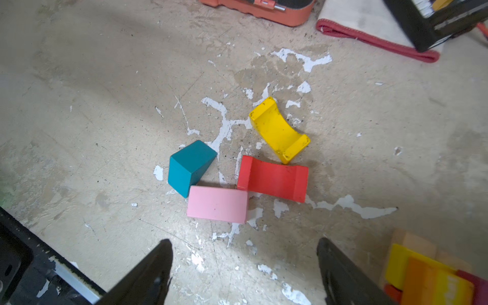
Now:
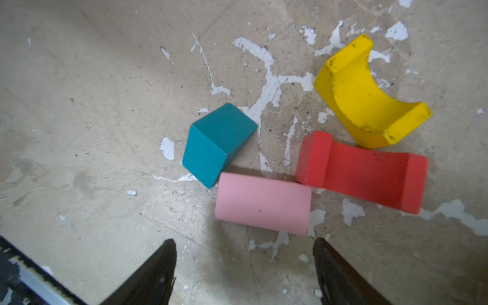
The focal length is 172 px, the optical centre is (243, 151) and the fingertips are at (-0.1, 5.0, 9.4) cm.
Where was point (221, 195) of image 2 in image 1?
[190, 201]
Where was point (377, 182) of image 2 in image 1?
[285, 185]
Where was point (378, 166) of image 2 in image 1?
[287, 175]
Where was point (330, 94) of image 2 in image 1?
[258, 131]
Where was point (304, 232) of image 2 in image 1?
[243, 223]
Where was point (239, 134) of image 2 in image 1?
[200, 160]
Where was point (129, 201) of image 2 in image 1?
[132, 211]
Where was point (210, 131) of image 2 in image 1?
[181, 159]
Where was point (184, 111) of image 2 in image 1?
[169, 147]
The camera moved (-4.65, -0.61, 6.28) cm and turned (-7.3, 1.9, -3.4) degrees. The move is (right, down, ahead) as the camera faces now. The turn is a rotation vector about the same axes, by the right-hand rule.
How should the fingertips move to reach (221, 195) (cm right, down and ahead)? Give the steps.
In image 1: (190, 201)
Lens distortion: small
With the camera's turn undone = (190, 201) rotated by (7.3, -1.9, 3.4) degrees = (183, 175)
Shift in x = 183 - 221 = -38 px
Pixels from centre = 183 - 243 = -60 px
Depth = (focal length * move right - pixels from centre * move ahead) / shift = (172 * (-4.65) - (-60) * 6.28) / (-38) = (-799.8 - (-376.8)) / (-38) = -423 / (-38) = 11.1 cm
Right of the camera = (x - centre x) * depth / focal length = (221 - 243) * 11.1 / 172 = -1.4 cm
Down from the camera = (y - centre y) * depth / focal length = (195 - 151) * 11.1 / 172 = 2.8 cm
Offset = (right, down, depth) - fingertips = (-1.4, 2.8, 11.1) - (-0.1, 5.0, 9.4) = (-1.3, -2.2, 1.7) cm
If I closed now, would that point be between the fingertips? no
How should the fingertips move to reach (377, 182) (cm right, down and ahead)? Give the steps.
In image 1: (285, 185)
Lens distortion: small
With the camera's turn undone = (285, 185) rotated by (7.3, -1.9, 3.4) degrees = (277, 165)
Shift in x = 277 - 377 = -100 px
Pixels from centre = 277 - 243 = 34 px
Depth = (focal length * move right - pixels from centre * move ahead) / shift = (172 * (-4.65) - 34 * 6.28) / (-100) = (-799.8 - 213.52) / (-100) = -1013.32 / (-100) = 10.1 cm
Right of the camera = (x - centre x) * depth / focal length = (377 - 243) * 10.1 / 172 = 7.9 cm
Down from the camera = (y - centre y) * depth / focal length = (182 - 151) * 10.1 / 172 = 1.8 cm
Offset = (right, down, depth) - fingertips = (7.9, 1.8, 10.1) - (-0.1, 5.0, 9.4) = (8.0, -3.2, 0.7) cm
If I closed now, would that point be between the fingertips? no
